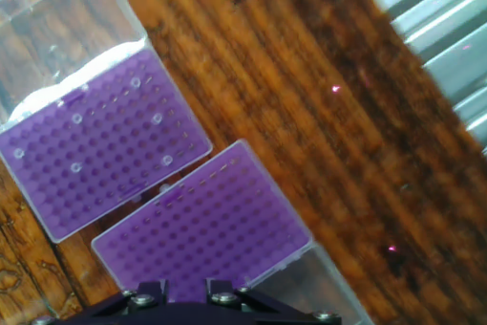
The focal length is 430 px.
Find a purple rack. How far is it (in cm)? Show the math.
Position in the image: (95, 148)
Opposite edges: (22, 191), (183, 96)
Size in pixels = √((183 - 22)² + (191 - 96)²) = 187 px
Physical size ≈ 12.3 cm
Depth = focal length × physical size / size in pixels = 430 × 12.3 / 187 = 28.3 cm
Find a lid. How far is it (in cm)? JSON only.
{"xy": [31, 47], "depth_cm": 32.7}
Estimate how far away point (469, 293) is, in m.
0.325
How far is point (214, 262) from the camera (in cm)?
28.2
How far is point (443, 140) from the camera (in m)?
0.323
